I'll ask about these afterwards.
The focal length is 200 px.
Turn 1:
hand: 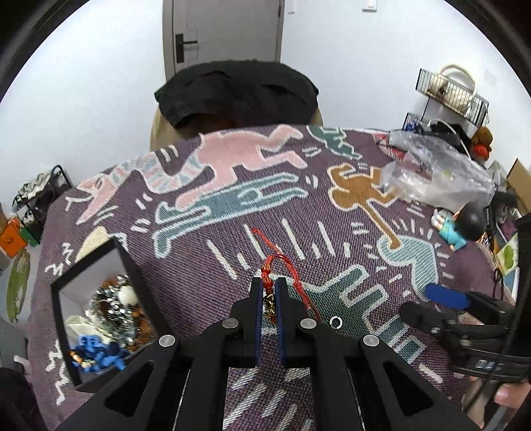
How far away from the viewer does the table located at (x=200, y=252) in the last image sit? 22.2 centimetres
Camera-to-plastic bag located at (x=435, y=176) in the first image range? 25.6 centimetres
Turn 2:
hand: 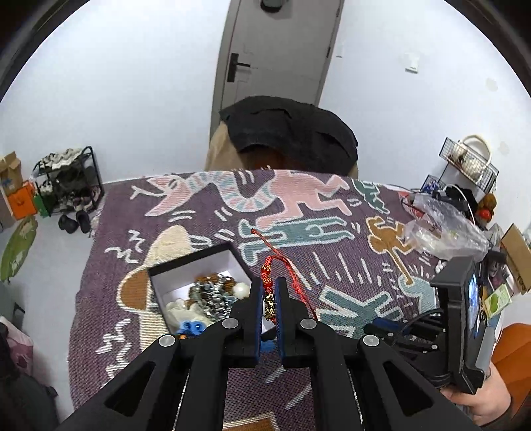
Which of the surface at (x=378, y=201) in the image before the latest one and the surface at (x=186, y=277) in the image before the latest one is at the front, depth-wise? The surface at (x=186, y=277) in the image before the latest one
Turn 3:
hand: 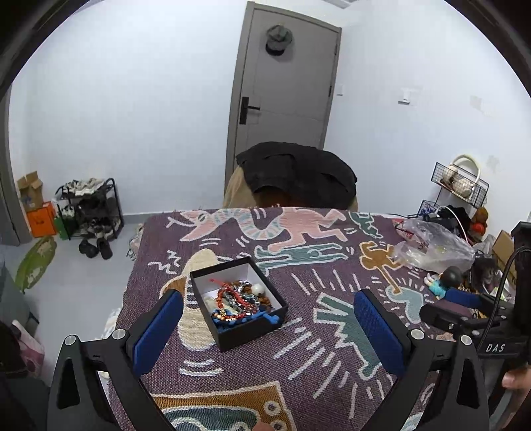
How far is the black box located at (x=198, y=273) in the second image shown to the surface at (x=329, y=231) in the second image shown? 25.0 centimetres
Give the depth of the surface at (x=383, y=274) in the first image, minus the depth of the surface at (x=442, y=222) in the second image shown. -17.2 centimetres
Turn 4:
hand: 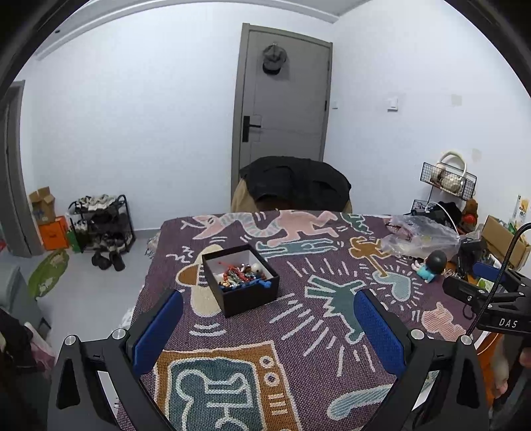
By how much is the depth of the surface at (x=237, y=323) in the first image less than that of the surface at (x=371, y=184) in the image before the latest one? 117.0 centimetres
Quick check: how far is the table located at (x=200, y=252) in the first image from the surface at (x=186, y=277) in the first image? 3.4 centimetres
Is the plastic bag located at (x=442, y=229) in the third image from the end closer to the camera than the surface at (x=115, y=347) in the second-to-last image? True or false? False
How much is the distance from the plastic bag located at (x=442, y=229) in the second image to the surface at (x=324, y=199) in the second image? 31.5 centimetres
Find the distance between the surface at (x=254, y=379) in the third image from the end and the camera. 17.6 centimetres
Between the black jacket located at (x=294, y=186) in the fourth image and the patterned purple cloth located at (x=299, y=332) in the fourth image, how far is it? 64.3 centimetres
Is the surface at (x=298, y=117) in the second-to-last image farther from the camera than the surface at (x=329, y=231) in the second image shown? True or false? True
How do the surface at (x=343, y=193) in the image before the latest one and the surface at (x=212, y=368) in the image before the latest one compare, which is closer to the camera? The surface at (x=212, y=368) in the image before the latest one
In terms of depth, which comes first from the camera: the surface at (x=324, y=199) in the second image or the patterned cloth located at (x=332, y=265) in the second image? The patterned cloth located at (x=332, y=265) in the second image
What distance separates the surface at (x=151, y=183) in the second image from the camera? 35.1 centimetres
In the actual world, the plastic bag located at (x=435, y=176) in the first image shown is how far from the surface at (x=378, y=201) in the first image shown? 12.8 centimetres
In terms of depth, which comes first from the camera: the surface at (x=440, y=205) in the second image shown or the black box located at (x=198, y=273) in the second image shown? The black box located at (x=198, y=273) in the second image shown
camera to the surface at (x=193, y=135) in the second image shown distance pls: 140.6 centimetres
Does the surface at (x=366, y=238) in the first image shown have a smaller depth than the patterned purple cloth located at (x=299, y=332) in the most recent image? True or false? True
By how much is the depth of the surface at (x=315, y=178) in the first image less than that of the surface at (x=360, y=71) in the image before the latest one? 77.2 centimetres
